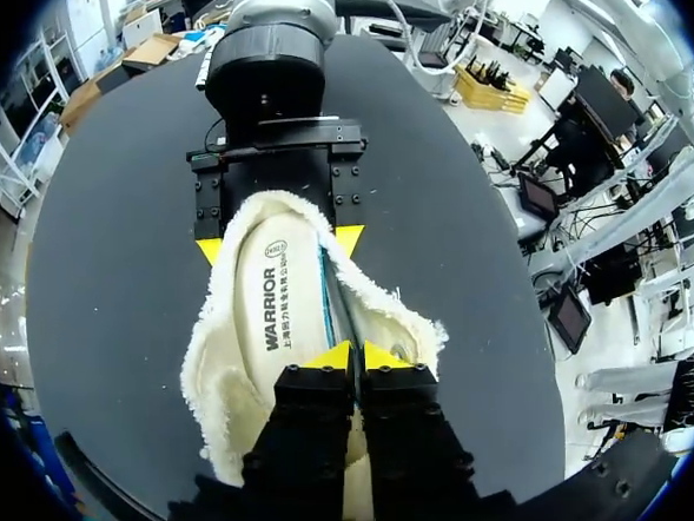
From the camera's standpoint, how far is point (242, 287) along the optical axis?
0.435 ft

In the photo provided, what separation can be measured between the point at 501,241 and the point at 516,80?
13.027 ft

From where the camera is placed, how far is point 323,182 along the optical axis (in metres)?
0.22

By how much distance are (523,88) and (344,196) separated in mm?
2884

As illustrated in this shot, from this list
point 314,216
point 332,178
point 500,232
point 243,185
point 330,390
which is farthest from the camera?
point 500,232

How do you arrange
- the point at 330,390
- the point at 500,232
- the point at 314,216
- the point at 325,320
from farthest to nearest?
the point at 500,232
the point at 314,216
the point at 325,320
the point at 330,390

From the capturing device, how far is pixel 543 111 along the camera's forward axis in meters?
2.06

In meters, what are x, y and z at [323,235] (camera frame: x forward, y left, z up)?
(0.138, 0.013, 0.014)

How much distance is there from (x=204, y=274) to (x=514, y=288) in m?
0.28

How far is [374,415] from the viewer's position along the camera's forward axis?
6.6 cm

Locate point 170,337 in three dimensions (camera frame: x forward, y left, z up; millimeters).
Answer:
(154, 140, -62)

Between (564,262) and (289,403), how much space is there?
111.6cm

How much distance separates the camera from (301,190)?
21.0 centimetres

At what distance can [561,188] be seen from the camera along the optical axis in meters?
1.44

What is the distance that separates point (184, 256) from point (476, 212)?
28.1cm

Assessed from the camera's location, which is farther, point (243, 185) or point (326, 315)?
point (243, 185)

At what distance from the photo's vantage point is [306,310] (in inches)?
4.82

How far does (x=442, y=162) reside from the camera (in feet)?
0.81

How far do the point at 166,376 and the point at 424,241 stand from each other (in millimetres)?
248

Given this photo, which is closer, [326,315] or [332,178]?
[326,315]

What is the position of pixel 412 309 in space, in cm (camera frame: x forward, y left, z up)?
(18.9, -5.2, -3.9)

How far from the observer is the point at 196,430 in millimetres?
132

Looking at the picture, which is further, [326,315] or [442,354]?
[442,354]
